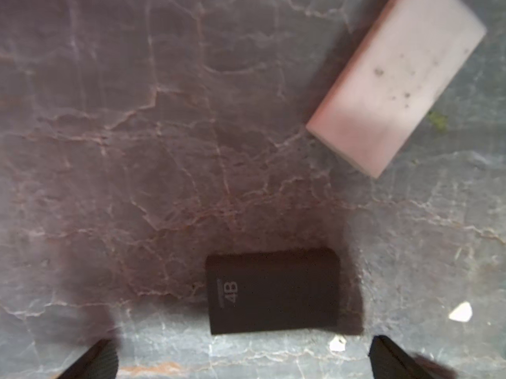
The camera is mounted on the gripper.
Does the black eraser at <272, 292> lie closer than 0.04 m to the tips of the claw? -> Yes.
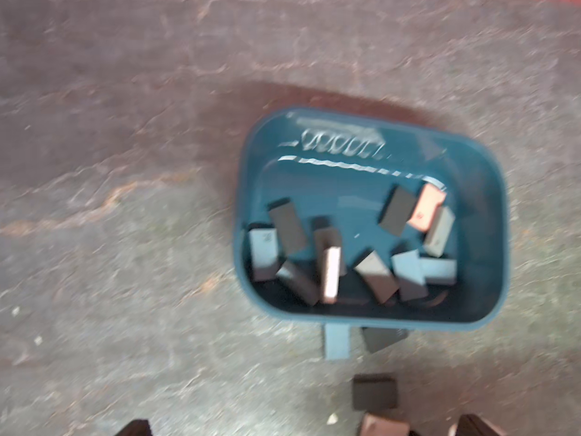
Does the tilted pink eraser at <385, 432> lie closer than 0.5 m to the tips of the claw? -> Yes.
